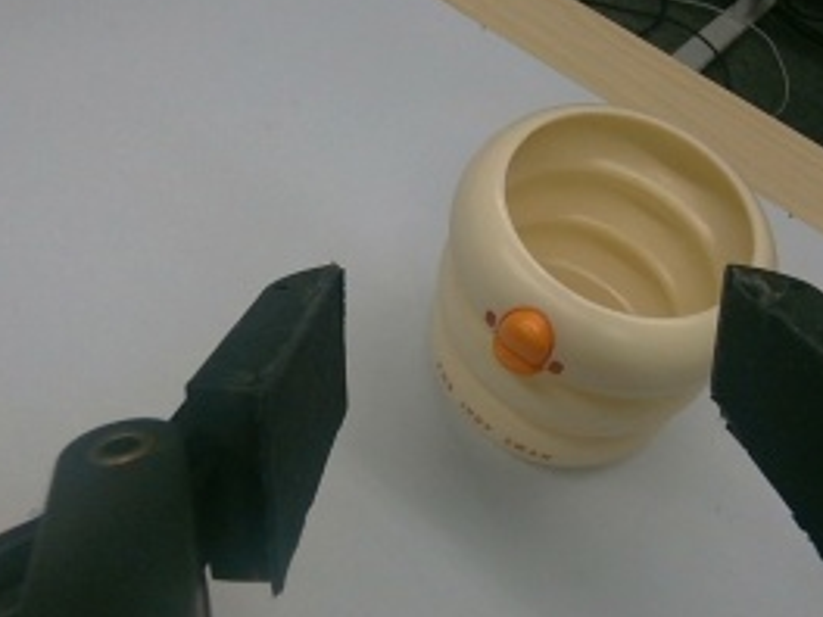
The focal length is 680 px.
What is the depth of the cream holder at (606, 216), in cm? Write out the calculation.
Physical size ≈ 12.2 cm
Edges: (494, 438), (669, 128)
Apparent size = √((669 - 494)² + (438 - 128)²) = 356 px
Depth = focal length · physical size / apparent size = 680 · 12.2 / 356 = 23.3 cm
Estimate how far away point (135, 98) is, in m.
0.33
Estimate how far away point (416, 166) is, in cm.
32.9
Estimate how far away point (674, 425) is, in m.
0.27
